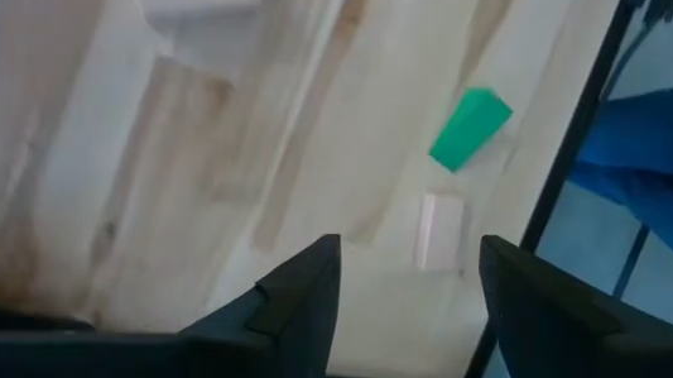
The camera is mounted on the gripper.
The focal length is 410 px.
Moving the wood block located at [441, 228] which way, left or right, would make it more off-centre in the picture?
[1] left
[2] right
2

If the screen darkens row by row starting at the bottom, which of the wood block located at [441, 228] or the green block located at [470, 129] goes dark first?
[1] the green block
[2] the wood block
2

